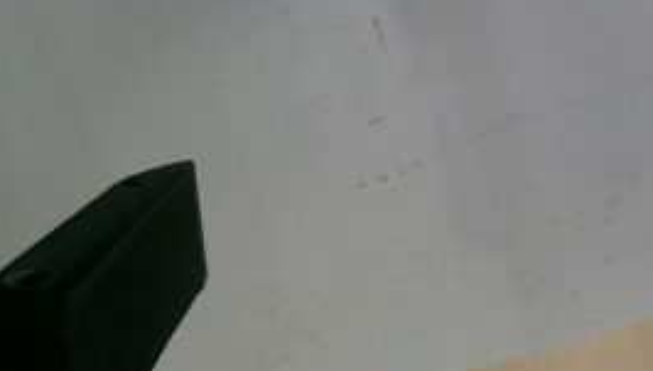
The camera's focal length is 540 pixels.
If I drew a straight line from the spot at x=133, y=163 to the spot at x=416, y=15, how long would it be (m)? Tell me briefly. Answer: The estimated distance from the spot at x=416, y=15 to the spot at x=133, y=163 is 0.149 m.
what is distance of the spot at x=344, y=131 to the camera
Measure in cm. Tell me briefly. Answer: The spot at x=344, y=131 lies at roughly 24.7 cm from the camera.
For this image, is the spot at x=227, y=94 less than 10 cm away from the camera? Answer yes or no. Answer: No.
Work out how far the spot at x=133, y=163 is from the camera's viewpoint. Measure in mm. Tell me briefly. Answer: From where the picture was taken, the spot at x=133, y=163 is about 267 mm away.
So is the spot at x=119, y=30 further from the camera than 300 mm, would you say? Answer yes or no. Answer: No.
